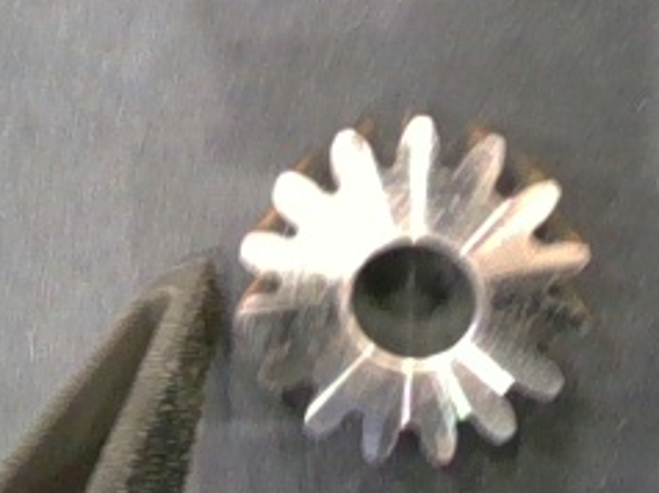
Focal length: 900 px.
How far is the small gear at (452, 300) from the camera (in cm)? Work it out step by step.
True size ≈ 4.4 cm
Edge pixels: (242, 255), (569, 326)
Size in the image = √((569 − 242)² + (326 − 255)²) = 335 px
Depth = focal length × true size ÷ size in the image = 900 × 4.4 ÷ 335 = 11.8 cm
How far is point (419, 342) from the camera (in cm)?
12.0
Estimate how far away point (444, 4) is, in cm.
12.0
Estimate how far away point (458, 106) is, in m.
0.12
